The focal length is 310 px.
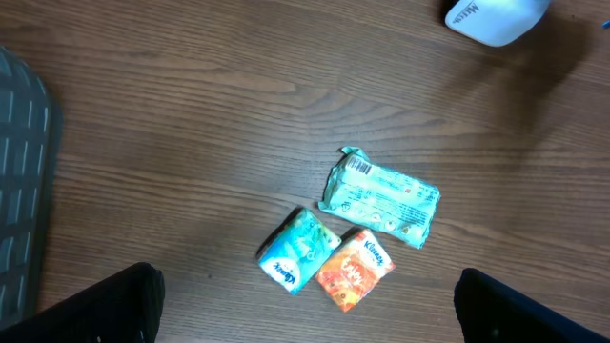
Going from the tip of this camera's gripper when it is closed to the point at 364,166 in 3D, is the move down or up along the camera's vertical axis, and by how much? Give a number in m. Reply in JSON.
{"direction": "up", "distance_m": 0.040}

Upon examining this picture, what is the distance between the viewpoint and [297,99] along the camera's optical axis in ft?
1.121

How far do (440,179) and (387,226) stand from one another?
97mm

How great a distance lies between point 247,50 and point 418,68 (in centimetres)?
20.2

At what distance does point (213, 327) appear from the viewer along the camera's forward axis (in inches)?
12.59

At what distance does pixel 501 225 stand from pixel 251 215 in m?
0.307

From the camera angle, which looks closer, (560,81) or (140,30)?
(140,30)

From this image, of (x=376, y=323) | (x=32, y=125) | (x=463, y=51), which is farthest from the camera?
(x=463, y=51)

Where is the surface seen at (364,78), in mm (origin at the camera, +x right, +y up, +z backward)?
(67, 108, -356)

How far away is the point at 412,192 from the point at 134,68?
0.316 meters

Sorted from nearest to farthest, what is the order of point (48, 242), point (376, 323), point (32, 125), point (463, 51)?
point (32, 125), point (48, 242), point (376, 323), point (463, 51)

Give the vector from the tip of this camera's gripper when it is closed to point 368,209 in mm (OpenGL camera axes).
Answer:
(67, -5, -233)

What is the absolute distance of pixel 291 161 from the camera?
1.111ft

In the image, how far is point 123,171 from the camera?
12.16 inches

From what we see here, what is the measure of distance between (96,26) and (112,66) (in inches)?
1.69

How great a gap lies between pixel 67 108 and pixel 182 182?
0.132 meters

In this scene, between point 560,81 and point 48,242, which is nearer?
point 48,242

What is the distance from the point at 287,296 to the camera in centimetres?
33.4

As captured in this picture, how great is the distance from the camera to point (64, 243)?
0.298 metres

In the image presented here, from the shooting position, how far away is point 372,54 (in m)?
0.359

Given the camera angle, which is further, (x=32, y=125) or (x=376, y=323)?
(x=376, y=323)

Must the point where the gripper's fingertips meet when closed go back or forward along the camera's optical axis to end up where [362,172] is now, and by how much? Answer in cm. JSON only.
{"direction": "forward", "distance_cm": 23.1}

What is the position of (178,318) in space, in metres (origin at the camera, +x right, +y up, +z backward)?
(-0.130, -0.150, -0.314)

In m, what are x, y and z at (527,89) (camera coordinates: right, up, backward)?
(0.285, 0.107, -0.395)

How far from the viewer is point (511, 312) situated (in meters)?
0.071

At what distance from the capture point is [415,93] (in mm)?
367

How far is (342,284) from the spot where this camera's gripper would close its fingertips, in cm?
23.9
